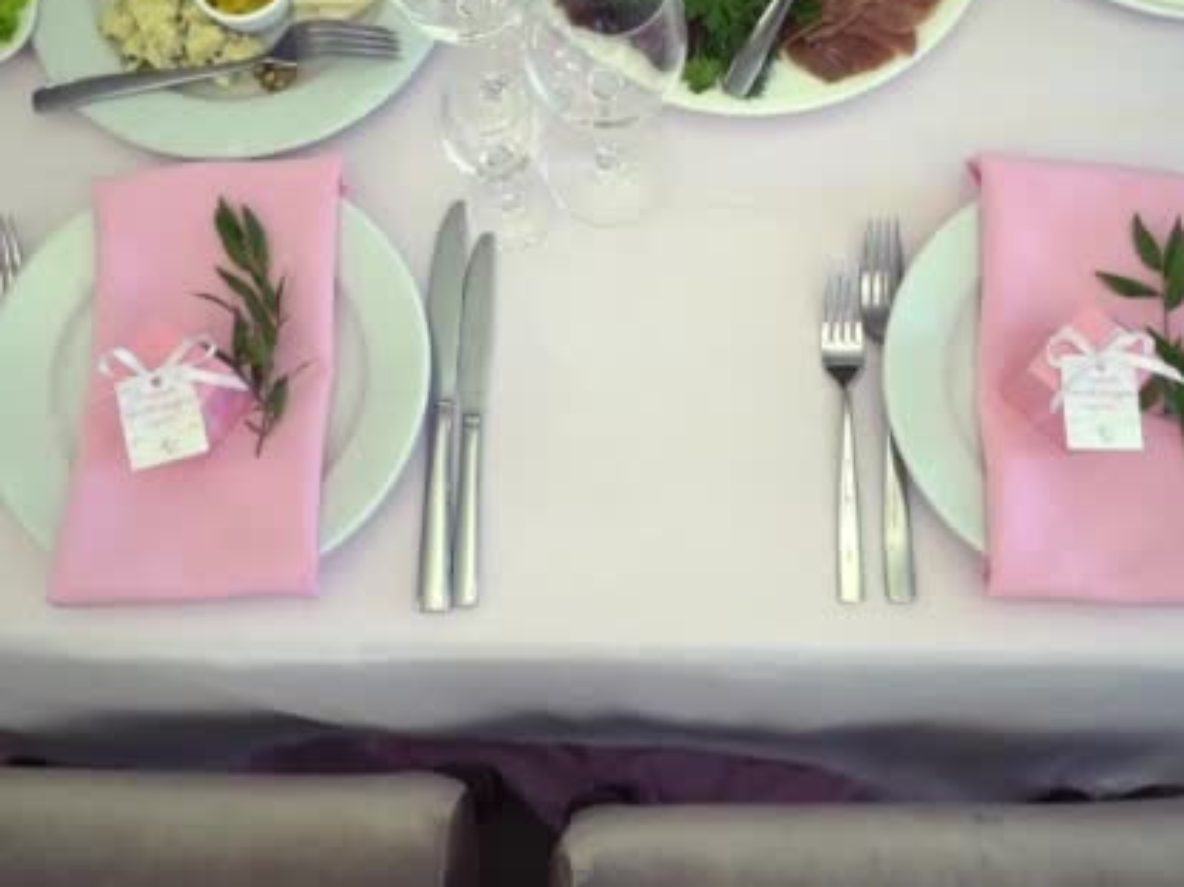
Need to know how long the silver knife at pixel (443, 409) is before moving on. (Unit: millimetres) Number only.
229
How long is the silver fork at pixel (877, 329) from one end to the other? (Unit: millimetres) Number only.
218
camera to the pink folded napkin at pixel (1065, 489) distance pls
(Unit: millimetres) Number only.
821
